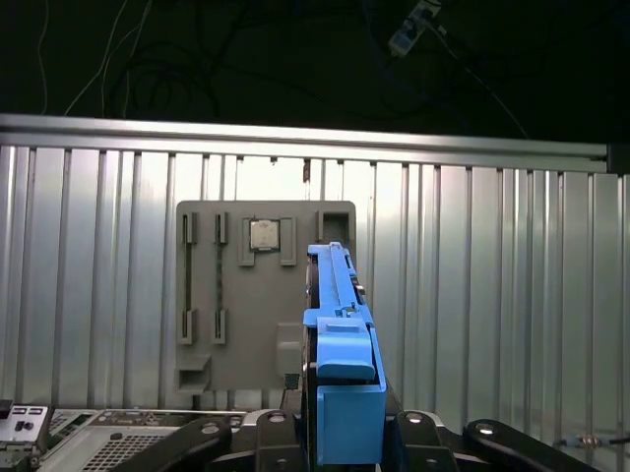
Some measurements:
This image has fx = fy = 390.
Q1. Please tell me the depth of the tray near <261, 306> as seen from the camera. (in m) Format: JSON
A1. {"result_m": 0.446}

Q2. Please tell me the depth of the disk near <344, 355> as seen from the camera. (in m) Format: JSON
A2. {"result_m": 0.111}

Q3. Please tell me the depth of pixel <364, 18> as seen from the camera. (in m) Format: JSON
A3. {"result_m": 1.289}

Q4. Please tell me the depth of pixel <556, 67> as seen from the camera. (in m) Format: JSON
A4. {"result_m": 1.320}

